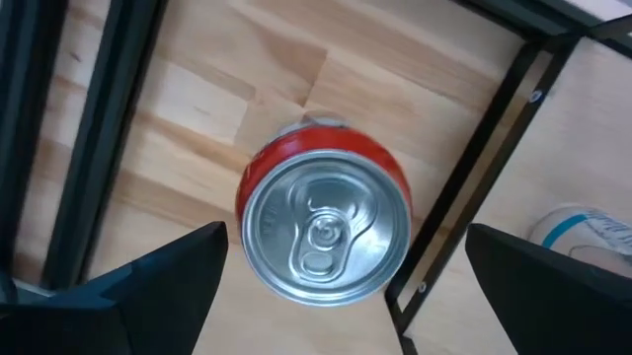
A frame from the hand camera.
Q: Need to know the nearer one: the surface at (208, 228) or the surface at (15, 183).
A: surface at (208, 228)
Q: Depth of the red can @ (324, 235) from the viewer, in inches? Leave out the unit.
A: 4.0
Q: What's the distance from my viewpoint to the surface at (123, 92), in inches? Leave out the unit.
A: 7.6
Q: distance from camera to the surface at (352, 109), in inches? Leave out the unit.
A: 8.4
